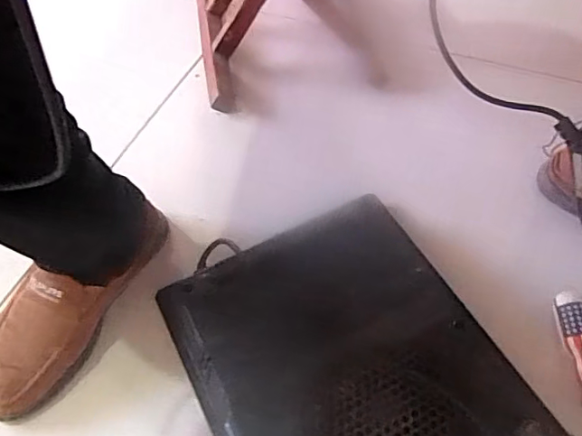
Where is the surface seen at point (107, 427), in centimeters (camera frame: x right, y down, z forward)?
(-17.5, 20.3, 50.4)

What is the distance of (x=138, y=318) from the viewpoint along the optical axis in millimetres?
569

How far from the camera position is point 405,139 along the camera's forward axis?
785 mm

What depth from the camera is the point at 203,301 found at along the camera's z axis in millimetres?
510

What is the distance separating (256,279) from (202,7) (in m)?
0.515

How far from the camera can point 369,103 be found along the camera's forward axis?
808 millimetres

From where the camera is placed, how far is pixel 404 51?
2.626 feet

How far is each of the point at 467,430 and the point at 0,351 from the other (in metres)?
0.438

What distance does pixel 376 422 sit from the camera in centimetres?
42.7

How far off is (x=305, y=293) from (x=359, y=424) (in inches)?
5.08

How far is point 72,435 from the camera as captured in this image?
0.493 meters

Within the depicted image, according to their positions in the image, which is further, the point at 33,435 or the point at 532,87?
the point at 532,87

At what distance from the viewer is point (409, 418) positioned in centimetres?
42.4

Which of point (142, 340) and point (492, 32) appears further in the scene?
point (492, 32)

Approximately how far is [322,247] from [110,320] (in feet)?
0.786

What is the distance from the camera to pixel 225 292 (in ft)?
1.679

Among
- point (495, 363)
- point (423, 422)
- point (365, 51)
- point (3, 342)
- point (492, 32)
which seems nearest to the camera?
point (423, 422)

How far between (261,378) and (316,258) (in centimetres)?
12.9

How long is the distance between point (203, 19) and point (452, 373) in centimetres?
65.0

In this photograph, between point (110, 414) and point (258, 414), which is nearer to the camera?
point (258, 414)

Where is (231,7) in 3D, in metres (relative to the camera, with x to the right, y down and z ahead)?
(-0.089, -0.324, 0.813)

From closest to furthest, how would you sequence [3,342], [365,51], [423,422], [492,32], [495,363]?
1. [423,422]
2. [495,363]
3. [3,342]
4. [365,51]
5. [492,32]

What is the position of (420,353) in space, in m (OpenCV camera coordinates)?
(0.120, 0.125, 0.460)
